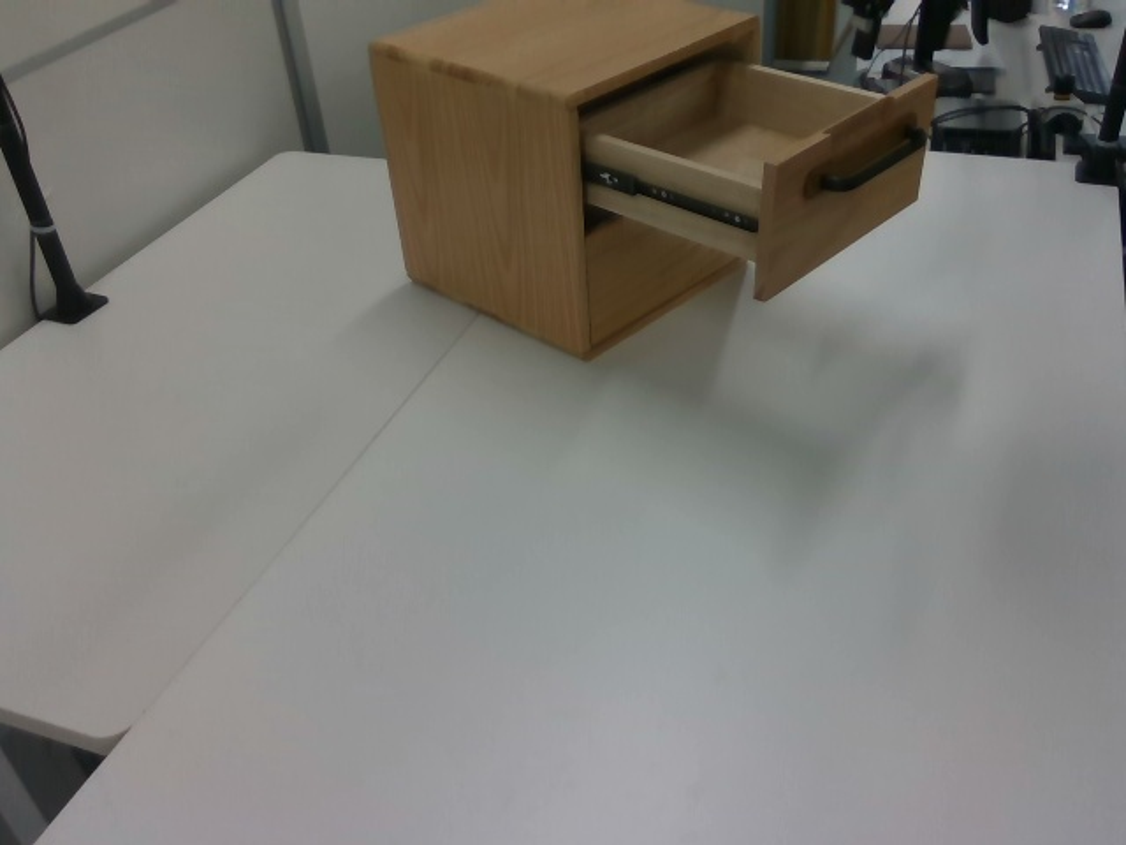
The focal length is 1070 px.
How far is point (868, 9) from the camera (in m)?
0.93
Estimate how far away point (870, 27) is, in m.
0.95
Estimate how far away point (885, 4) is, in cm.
93.3
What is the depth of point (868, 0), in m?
0.92
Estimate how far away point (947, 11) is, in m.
0.99
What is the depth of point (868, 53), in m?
0.96
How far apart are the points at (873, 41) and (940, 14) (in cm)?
9.3
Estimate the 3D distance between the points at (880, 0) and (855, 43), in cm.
4.2
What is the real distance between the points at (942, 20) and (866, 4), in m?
0.12
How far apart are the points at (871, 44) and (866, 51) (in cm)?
0.9
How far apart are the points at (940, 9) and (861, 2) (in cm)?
12.0
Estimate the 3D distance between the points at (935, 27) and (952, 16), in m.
0.02
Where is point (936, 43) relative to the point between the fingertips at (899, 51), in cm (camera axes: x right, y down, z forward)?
3.9, -1.3, 1.4
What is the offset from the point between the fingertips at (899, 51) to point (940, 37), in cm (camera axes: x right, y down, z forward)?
4.1, -1.6, 0.9
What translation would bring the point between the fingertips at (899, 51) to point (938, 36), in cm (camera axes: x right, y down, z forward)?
3.9, -1.8, 1.0
